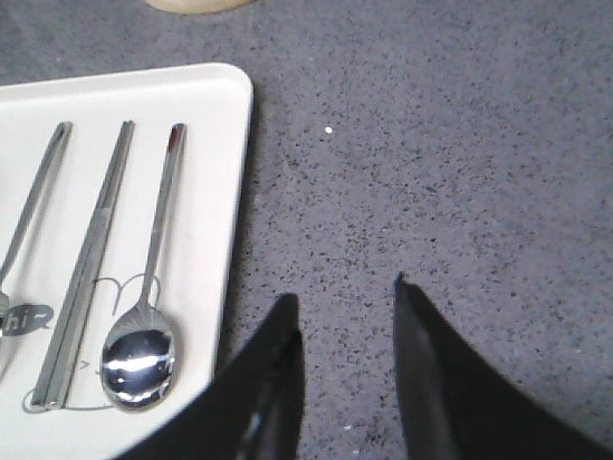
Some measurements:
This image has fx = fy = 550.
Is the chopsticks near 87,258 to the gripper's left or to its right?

left

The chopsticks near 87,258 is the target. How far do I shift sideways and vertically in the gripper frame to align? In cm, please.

14.5 cm to the left, 7.9 cm down.

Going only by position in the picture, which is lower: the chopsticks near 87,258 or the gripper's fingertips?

The gripper's fingertips.

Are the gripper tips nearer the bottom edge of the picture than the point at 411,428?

No.

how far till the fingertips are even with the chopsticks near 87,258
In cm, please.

Roughly 17.6 cm.

